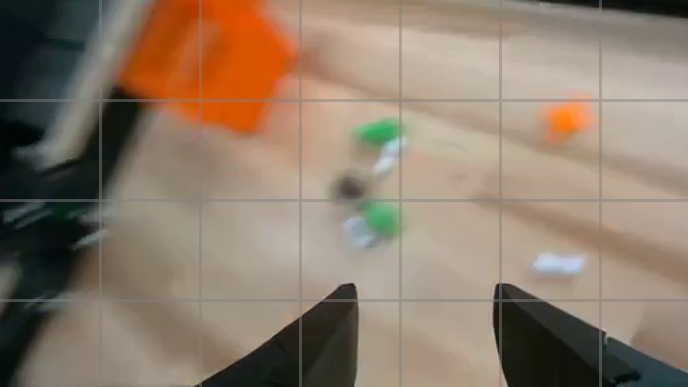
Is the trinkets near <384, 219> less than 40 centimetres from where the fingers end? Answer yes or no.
Yes.
